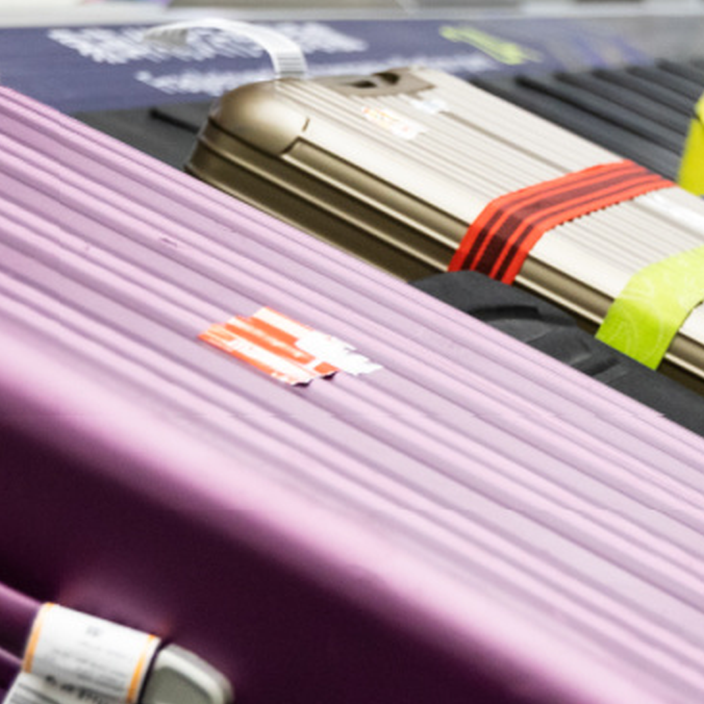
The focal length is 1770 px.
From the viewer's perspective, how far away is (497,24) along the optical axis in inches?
164

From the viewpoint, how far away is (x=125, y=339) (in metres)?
0.98

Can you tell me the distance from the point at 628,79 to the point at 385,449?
321 cm

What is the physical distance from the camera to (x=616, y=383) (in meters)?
1.41

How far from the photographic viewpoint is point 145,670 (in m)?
0.85

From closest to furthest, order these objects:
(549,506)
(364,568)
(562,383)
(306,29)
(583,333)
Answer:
(364,568) < (549,506) < (562,383) < (583,333) < (306,29)

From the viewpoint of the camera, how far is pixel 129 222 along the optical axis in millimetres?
1207

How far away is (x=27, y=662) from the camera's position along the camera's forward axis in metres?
0.88

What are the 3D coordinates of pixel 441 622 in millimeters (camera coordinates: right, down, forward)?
(41, 124, 807)

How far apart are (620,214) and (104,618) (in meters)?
0.94

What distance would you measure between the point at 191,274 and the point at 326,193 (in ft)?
1.60

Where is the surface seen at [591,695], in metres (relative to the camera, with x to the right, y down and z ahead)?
(0.11, 0.15, 0.78)

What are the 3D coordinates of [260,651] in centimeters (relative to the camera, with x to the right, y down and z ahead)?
(-4, 14, 84)

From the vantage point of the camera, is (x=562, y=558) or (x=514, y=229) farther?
(x=514, y=229)

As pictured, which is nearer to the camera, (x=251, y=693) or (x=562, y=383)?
(x=251, y=693)

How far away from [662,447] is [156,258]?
0.35m

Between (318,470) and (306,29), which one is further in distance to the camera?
(306,29)

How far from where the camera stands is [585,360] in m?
1.40

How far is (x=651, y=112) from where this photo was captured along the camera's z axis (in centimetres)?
376

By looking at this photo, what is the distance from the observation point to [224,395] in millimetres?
945

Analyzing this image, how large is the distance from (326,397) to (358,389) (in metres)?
0.04

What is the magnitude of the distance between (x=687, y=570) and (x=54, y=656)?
0.34 m

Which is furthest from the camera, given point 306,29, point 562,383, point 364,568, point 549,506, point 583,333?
point 306,29
